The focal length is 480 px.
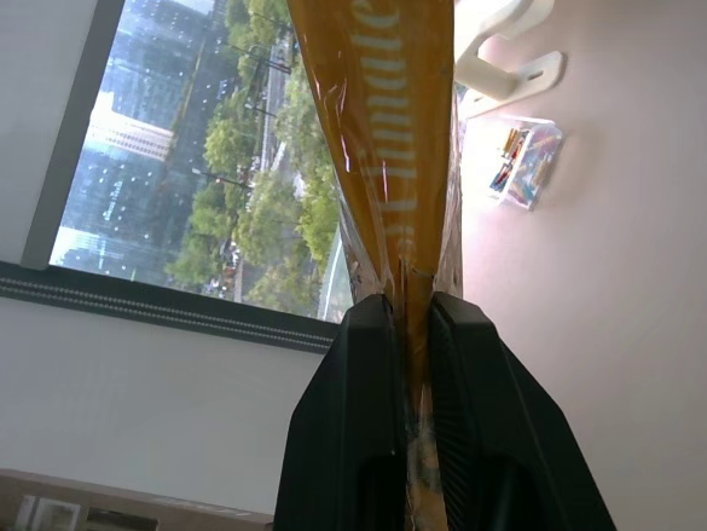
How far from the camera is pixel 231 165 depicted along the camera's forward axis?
2.683ft

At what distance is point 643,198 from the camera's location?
14.88 inches

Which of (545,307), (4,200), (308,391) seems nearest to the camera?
(308,391)

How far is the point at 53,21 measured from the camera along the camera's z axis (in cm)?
72.1

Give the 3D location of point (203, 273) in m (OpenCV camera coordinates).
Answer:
(-0.251, 0.014, 0.803)

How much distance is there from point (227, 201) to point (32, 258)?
1.004ft

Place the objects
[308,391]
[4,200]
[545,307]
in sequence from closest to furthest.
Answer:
1. [308,391]
2. [545,307]
3. [4,200]

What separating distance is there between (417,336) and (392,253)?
1.7 cm

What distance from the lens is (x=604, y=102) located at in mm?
437

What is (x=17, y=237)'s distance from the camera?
0.716 meters

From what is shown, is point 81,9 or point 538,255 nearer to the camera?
point 538,255

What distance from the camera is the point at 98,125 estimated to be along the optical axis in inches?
29.50

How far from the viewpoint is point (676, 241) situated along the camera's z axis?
346mm

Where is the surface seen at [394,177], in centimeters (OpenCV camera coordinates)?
(0.8, -1.7, 9.0)

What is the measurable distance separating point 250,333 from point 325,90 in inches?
27.74

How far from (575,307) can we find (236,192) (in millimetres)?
590

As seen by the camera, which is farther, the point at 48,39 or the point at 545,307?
the point at 48,39

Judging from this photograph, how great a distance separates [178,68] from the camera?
797mm

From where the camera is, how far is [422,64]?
0.288 feet

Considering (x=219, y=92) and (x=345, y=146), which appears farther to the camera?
(x=219, y=92)

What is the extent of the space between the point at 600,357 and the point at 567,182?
6.80 inches

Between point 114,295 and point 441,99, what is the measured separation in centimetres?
75.4

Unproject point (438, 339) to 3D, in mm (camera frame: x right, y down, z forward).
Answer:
(15, 13, 85)
